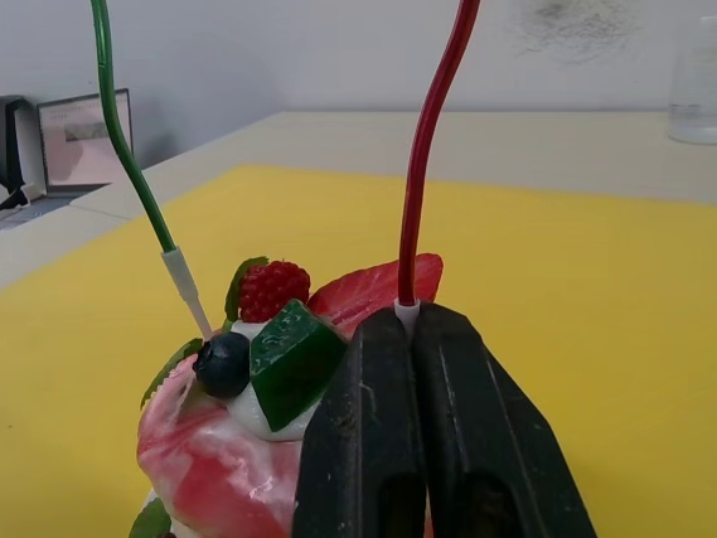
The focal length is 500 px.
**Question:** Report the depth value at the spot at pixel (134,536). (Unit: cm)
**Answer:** around 15.4cm

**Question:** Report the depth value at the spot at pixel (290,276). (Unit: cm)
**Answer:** around 13.1cm

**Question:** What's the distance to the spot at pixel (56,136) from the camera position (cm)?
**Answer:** around 113.5cm

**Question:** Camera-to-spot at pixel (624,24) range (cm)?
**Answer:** around 51.4cm

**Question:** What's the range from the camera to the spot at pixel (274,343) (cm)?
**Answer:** around 11.0cm

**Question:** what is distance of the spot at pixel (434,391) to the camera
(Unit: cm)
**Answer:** around 7.0cm

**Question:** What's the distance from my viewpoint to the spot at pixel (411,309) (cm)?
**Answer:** around 9.5cm

